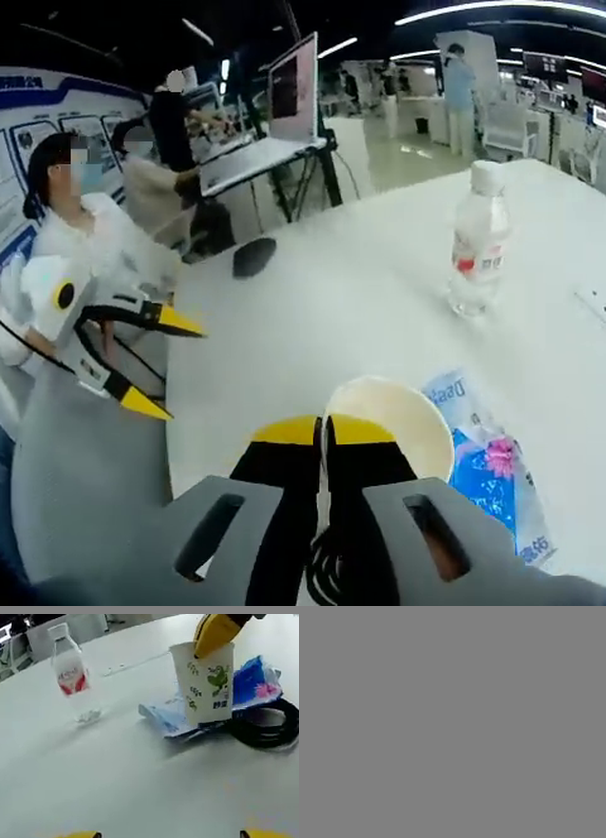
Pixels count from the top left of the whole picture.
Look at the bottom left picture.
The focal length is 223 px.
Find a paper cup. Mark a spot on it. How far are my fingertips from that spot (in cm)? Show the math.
Where the fingertips would meet: at (166, 820), depth ≈ 12.4 cm
Paper cup: at (207, 684), depth ≈ 21.0 cm
Forward = object depth − fingertip depth = 21.0 − 12.4 = 8.6 cm
Right of the fingertips ≈ 3.8 cm
Down from the fingertips ≈ -10.0 cm
Total distance = √(forward² + right² + down²) = √(8.6² + 3.8² + (-10.0)²) = 13.7 cm
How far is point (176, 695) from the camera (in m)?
0.366
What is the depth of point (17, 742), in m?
0.366
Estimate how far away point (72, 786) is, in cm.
26.0
